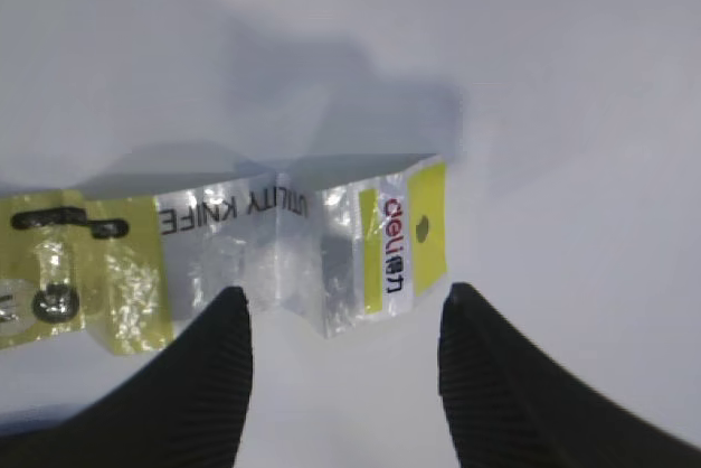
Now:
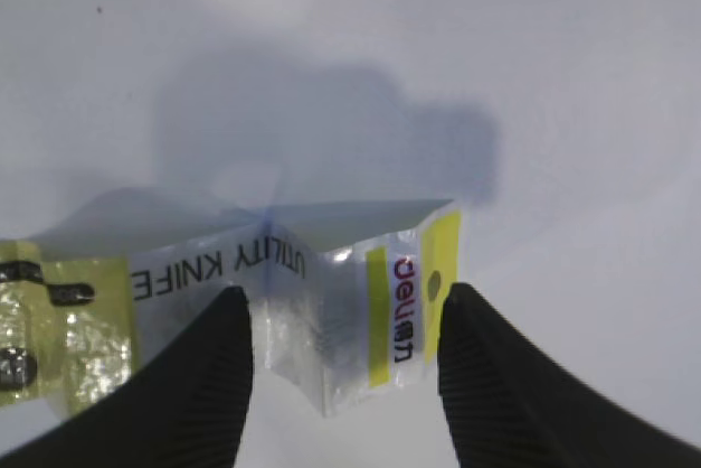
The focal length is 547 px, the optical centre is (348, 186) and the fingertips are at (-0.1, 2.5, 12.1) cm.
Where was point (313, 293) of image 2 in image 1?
[315, 232]
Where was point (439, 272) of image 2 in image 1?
[427, 217]
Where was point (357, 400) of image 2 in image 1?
[354, 324]
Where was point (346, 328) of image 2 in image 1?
[343, 265]
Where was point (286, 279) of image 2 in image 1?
[292, 220]
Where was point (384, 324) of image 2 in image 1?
[376, 258]
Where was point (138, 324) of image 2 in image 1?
[165, 254]
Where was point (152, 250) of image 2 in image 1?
[177, 192]
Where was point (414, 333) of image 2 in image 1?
[403, 266]
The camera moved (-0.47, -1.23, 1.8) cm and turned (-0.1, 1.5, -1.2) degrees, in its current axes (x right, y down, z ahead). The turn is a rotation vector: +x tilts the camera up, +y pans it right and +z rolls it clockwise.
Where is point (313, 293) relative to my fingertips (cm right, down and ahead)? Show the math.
Match in image 1: (315, 232)
Lens distortion: small
Corrected for the turn = (315, 232) rotated by (0.1, -1.5, 1.2) degrees = (300, 230)
Parallax in y = 230 - 293 = -63 px
Pixels from centre = 230 - 186 = 44 px
Depth = (focal length * move down - pixels from centre * move ahead) / parallax = (547 * (-1.23) - 44 * 1.8) / (-63) = (-672.81 - 79.2) / (-63) = -752.01 / (-63) = 11.9 cm
Right of the camera = (x - centre x) * depth / focal length = (313 - 348) * 11.9 / 547 = -0.8 cm
Down from the camera = (y - centre y) * depth / focal length = (293 - 186) * 11.9 / 547 = 2.3 cm
From the fingertips = (right, down, depth) - fingertips = (-0.8, 2.3, 11.9) - (-0.1, 2.5, 12.1) = (-0.7, -0.2, -0.2) cm
Would closing now pinch that exact spot? yes
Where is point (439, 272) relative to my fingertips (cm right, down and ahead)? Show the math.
Match in image 1: (427, 217)
Lens distortion: small
Corrected for the turn = (427, 217) rotated by (0.1, -1.5, 1.2) degrees = (412, 217)
Parallax in y = 217 - 272 = -55 px
Pixels from centre = 217 - 186 = 31 px
Depth = (focal length * move down - pixels from centre * move ahead) / parallax = (547 * (-1.23) - 31 * 1.8) / (-55) = (-672.81 - 55.8) / (-55) = -728.61 / (-55) = 13.2 cm
Right of the camera = (x - centre x) * depth / focal length = (439 - 348) * 13.2 / 547 = 2.2 cm
Down from the camera = (y - centre y) * depth / focal length = (272 - 186) * 13.2 / 547 = 2.1 cm
From the fingertips = (right, down, depth) - fingertips = (2.2, 2.1, 13.2) - (-0.1, 2.5, 12.1) = (2.3, -0.4, 1.1) cm
Would closing now pinch that exact spot? maybe
